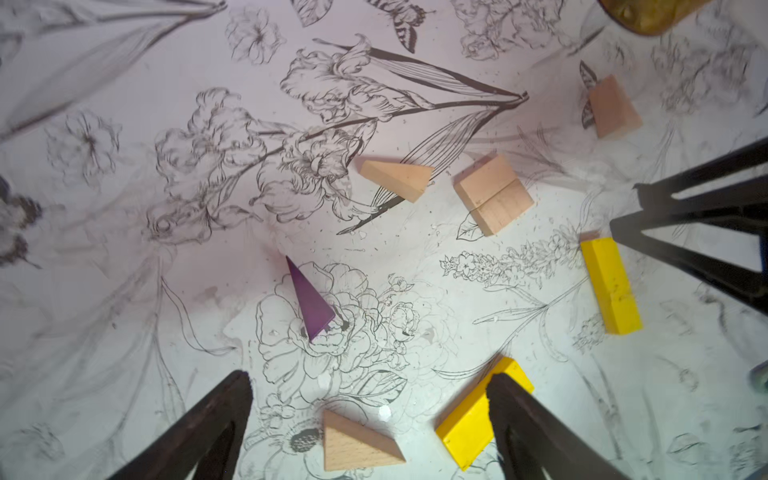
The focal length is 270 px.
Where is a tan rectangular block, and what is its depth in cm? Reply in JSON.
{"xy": [617, 119], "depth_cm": 30.6}
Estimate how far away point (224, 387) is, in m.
0.083
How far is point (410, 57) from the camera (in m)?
0.301
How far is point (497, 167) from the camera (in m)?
0.276
